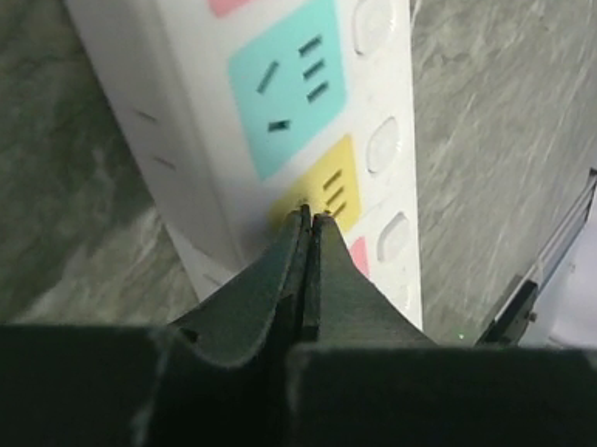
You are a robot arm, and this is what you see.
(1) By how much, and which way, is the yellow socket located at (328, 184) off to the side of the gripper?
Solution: 0.003 meters right
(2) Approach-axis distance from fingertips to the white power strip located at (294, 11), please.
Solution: 0.021 meters
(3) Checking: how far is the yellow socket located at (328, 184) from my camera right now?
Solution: 0.160 meters
